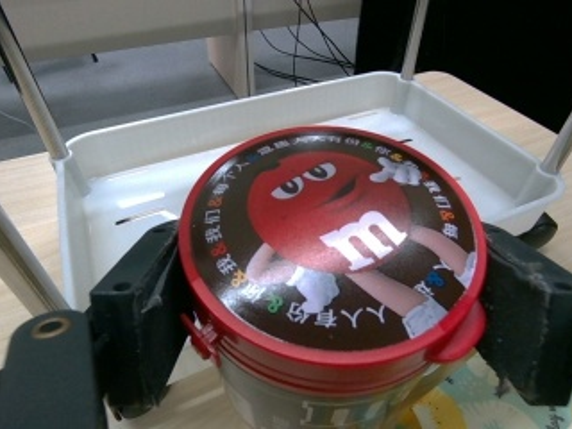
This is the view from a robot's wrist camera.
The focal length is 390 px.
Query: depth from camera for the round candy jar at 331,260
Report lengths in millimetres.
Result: 77 mm
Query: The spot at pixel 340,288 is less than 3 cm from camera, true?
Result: no
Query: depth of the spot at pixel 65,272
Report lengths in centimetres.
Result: 19.9 cm
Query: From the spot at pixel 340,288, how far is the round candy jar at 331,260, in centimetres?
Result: 0.7 cm
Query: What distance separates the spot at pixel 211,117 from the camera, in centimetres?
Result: 32.9 cm
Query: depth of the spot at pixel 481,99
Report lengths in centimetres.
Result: 50.3 cm
